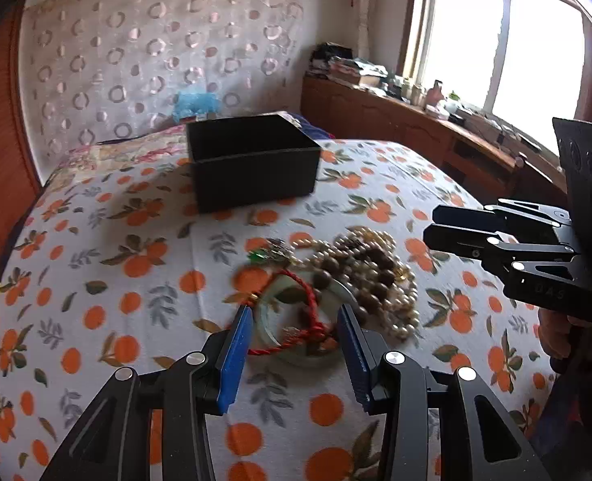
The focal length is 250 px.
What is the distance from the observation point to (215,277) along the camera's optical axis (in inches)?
7.06

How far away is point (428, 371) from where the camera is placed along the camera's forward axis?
0.068 m

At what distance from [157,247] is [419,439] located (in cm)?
21.8

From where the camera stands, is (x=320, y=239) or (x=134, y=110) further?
(x=134, y=110)

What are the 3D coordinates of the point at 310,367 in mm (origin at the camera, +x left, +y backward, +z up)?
(-9, -139, -78)

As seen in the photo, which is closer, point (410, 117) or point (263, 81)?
point (410, 117)

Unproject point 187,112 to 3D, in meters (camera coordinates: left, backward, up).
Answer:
(0.848, -1.642, 1.015)

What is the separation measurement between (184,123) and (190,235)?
1.787 meters

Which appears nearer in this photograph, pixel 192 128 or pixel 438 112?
pixel 192 128

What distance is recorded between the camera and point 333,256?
0.603 ft

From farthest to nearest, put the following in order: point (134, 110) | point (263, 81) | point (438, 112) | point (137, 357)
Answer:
point (263, 81), point (134, 110), point (438, 112), point (137, 357)

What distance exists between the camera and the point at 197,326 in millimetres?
149

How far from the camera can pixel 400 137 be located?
1352mm

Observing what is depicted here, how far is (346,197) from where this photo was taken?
0.914ft

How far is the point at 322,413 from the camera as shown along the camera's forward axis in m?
0.117

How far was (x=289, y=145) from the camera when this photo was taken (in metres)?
0.293

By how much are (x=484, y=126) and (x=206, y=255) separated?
1695mm

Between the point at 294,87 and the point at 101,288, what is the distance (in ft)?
7.674

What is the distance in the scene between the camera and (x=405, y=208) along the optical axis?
0.919 ft

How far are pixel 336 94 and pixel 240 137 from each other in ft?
5.839

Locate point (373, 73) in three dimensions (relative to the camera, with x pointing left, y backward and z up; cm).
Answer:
(-56.5, -147.3, 123.2)

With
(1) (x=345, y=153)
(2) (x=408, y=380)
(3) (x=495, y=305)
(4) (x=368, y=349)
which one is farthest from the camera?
(1) (x=345, y=153)

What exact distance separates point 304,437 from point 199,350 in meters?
0.083
